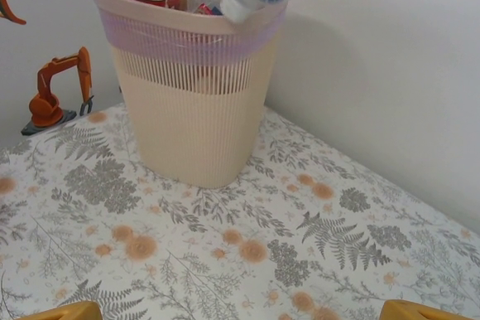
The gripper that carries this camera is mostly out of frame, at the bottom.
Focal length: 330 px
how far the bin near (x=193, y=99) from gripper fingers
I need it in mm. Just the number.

403

